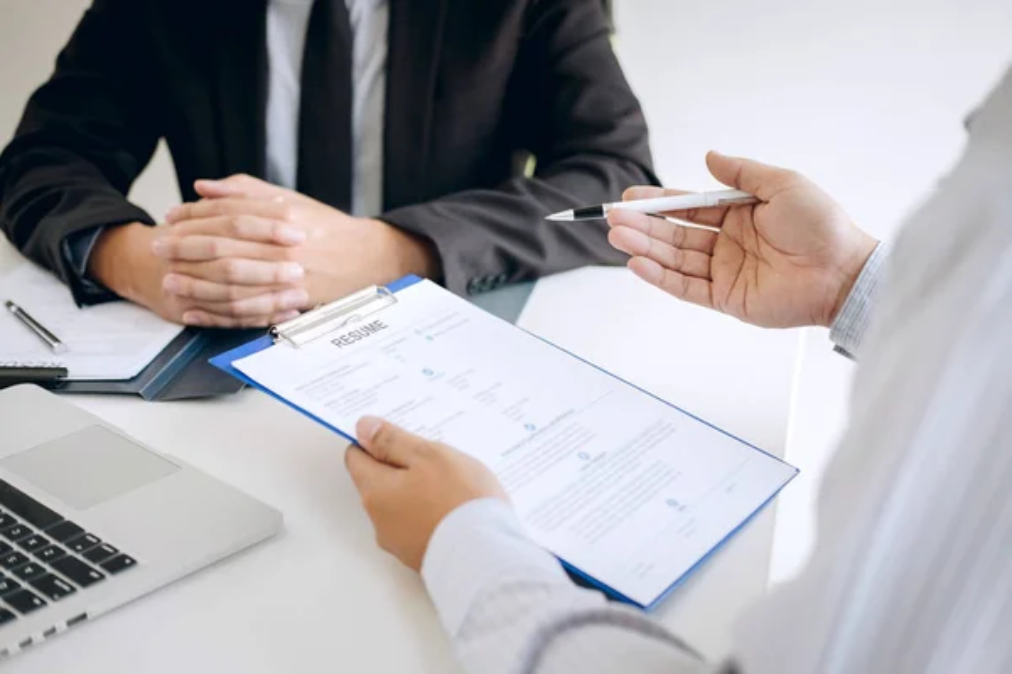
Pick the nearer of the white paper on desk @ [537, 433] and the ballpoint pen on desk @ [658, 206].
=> The closer one is the white paper on desk.
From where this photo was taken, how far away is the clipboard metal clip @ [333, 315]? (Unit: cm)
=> 93.4 centimeters or so.
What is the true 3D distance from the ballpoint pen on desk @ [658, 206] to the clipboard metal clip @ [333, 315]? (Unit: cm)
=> ~22.8 centimeters
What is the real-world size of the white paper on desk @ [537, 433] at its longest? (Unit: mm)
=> It's about 295 millimeters long.
